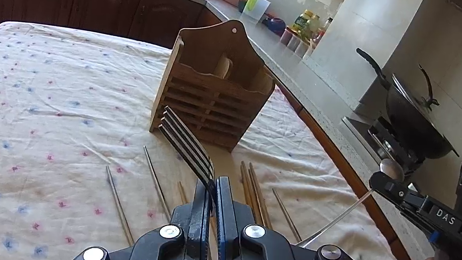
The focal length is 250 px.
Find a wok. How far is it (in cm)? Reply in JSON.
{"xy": [409, 114], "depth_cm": 53.6}
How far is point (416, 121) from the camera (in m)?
0.52
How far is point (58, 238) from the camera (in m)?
0.18
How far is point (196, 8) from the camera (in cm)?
130.4
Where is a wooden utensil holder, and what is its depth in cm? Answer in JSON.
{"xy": [211, 94], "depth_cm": 33.6}
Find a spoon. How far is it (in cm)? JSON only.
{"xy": [393, 168], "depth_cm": 21.3}
